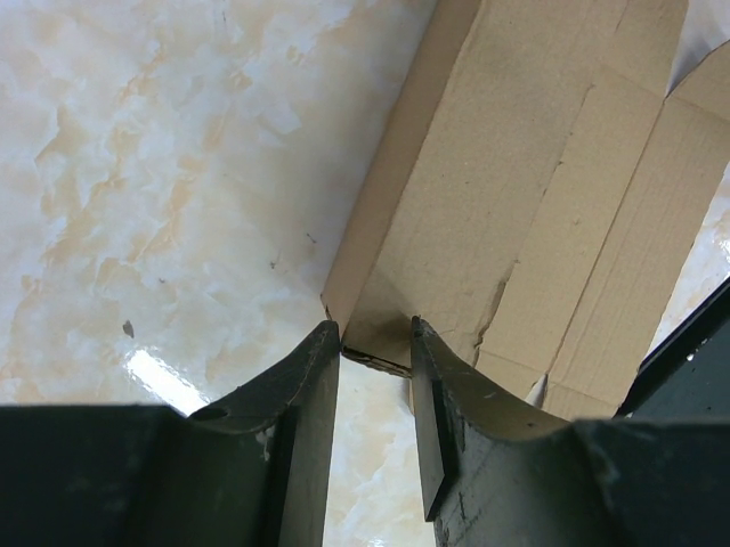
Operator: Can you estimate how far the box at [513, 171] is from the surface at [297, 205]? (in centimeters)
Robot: 11.4
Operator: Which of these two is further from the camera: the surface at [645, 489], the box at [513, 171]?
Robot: box at [513, 171]
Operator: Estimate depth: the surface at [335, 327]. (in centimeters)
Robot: 13.8
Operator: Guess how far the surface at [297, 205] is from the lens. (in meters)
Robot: 0.224
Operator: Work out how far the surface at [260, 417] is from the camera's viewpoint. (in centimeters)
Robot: 7.2
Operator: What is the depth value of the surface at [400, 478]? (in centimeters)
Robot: 25.6
